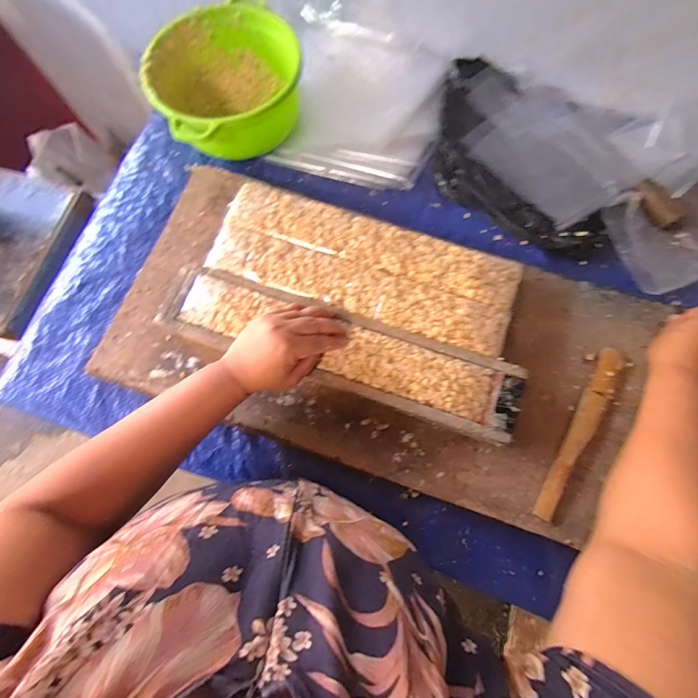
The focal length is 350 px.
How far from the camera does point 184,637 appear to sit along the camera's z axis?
0.195 m

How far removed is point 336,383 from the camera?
1.264 feet

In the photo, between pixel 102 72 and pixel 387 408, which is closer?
pixel 387 408

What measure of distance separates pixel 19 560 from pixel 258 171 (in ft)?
1.687

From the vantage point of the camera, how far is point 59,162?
93.8 centimetres

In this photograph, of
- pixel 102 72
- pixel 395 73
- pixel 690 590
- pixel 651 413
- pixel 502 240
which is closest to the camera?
pixel 690 590

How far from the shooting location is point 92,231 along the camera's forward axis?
504 mm

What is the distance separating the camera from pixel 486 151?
510mm

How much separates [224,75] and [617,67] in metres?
0.592

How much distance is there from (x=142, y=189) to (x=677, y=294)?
0.773m

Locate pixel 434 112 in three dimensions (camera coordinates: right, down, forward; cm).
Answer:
(13.1, -36.0, 52.7)

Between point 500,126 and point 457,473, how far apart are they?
49.9 centimetres

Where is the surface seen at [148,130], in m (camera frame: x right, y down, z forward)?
(-0.316, -0.344, 0.544)

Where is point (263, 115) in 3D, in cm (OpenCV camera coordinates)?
(-11.5, -31.5, 46.6)

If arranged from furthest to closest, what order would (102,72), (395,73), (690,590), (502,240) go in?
1. (102,72)
2. (395,73)
3. (502,240)
4. (690,590)

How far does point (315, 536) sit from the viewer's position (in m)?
0.257

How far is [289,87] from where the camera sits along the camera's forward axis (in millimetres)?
458

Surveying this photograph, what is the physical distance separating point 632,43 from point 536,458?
1.942 ft

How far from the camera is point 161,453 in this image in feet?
1.052

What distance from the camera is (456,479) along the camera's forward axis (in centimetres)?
38.8

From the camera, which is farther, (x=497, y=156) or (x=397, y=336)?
(x=497, y=156)

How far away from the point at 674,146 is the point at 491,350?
45.9 centimetres

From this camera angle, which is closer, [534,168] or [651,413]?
[651,413]
